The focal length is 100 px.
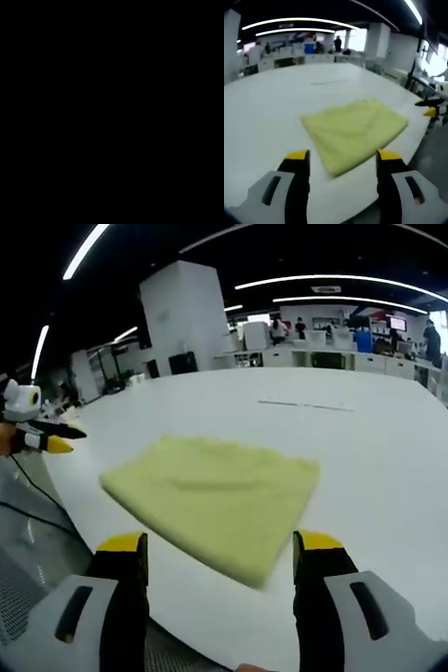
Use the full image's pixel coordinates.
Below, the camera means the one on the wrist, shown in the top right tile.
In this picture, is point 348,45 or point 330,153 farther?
point 348,45

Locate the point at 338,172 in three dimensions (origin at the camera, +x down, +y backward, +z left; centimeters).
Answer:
(13.3, -18.7, -0.3)

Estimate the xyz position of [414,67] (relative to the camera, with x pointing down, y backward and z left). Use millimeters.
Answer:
(-474, -725, -836)

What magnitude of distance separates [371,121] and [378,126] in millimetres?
35

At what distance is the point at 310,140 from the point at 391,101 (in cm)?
46.1

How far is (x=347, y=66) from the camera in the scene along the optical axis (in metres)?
1.050

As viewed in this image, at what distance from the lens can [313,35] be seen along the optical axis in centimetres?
567.6

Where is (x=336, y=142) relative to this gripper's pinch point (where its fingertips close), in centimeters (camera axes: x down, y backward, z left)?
(3.3, -13.1, 0.5)

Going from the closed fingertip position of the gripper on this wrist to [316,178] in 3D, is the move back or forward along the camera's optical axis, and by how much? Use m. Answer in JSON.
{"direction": "forward", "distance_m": 0.048}

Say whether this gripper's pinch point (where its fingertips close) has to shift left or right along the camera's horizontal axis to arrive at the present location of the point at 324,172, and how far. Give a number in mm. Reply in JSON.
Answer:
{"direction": "left", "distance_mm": 32}

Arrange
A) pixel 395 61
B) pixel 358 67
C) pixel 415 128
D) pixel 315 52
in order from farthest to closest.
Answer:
1. pixel 395 61
2. pixel 315 52
3. pixel 358 67
4. pixel 415 128

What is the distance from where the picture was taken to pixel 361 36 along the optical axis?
14.984 feet

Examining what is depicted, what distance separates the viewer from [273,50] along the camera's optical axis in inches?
169.37

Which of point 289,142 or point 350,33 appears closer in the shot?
point 289,142

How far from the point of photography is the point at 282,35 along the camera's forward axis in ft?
15.133

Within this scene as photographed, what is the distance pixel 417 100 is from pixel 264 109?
944 mm

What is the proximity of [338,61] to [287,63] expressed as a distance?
166.3 centimetres

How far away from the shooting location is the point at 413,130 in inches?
12.12

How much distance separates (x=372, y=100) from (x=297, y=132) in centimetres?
36.7

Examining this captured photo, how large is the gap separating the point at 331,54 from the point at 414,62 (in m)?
2.240

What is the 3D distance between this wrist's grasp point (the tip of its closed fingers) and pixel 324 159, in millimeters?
112

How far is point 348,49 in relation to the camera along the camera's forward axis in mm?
2833

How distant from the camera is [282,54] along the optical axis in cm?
175.2

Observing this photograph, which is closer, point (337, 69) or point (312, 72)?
point (312, 72)

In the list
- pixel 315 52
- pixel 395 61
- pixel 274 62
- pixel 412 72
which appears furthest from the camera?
pixel 395 61

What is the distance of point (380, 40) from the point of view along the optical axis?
3104mm

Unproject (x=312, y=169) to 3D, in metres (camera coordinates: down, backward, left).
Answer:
(0.129, -0.190, 0.053)
